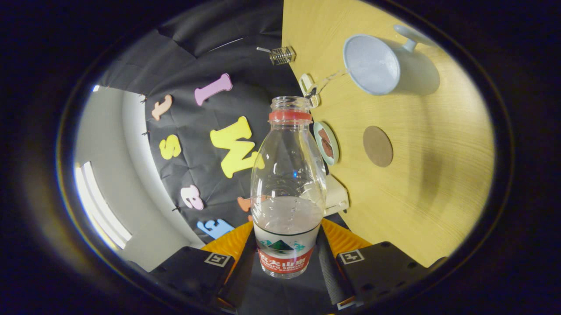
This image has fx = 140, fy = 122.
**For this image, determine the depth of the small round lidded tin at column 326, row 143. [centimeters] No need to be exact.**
54

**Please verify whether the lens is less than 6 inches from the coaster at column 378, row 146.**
No

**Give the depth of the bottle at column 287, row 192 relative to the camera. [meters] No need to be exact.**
0.09

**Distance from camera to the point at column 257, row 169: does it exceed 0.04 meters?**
Yes

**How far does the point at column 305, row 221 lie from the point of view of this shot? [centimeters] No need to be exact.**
9

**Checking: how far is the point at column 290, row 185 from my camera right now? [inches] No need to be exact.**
4

